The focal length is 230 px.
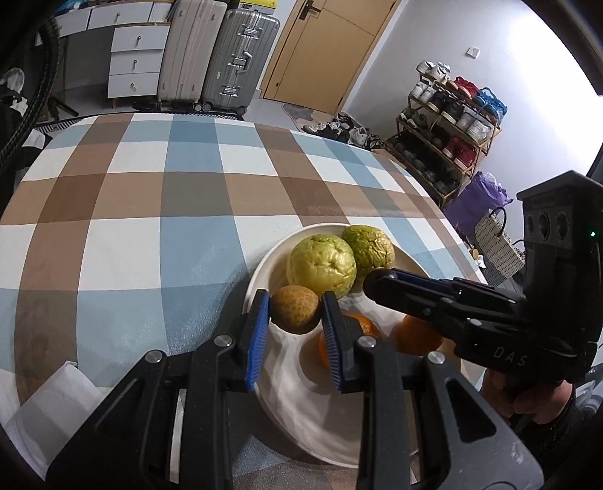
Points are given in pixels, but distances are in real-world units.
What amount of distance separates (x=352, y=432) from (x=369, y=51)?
2.718 metres

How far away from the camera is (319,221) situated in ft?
0.792

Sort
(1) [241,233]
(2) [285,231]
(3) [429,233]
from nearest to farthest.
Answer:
(1) [241,233], (2) [285,231], (3) [429,233]

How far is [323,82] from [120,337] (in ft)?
8.166

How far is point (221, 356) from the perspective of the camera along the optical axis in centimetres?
7.1

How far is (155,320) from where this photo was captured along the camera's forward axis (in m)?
0.119

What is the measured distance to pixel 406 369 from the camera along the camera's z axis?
0.213ft

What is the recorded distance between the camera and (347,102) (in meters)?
2.211

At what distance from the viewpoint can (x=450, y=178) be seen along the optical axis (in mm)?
1297

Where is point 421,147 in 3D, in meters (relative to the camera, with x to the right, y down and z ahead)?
(0.931, -0.667, 1.442)

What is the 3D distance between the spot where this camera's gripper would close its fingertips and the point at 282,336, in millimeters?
33

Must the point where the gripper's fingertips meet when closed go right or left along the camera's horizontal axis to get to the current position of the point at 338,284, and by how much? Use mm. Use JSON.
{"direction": "right", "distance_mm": 27}

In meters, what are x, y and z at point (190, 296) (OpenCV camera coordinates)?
(-0.070, 0.039, 0.139)

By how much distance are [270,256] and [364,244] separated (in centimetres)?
7.3

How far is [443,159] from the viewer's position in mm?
1347

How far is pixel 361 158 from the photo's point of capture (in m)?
0.418

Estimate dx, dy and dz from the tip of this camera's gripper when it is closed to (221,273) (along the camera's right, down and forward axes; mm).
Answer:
(-53, -9, 30)

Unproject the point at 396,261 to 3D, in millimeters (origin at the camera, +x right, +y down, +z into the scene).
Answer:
(101, 24, 214)

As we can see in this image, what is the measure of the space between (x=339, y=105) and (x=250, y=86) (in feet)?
4.275

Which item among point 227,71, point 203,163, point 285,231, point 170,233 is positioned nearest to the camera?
point 170,233

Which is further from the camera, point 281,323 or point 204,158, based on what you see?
point 204,158

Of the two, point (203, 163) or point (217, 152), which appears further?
point (217, 152)

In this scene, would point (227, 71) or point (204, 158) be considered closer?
point (204, 158)

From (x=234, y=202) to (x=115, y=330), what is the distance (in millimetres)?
151

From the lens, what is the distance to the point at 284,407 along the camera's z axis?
0.106 metres

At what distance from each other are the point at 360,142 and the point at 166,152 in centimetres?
185.2

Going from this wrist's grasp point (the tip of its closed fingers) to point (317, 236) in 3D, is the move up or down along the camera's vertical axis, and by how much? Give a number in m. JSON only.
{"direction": "up", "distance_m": 0.035}
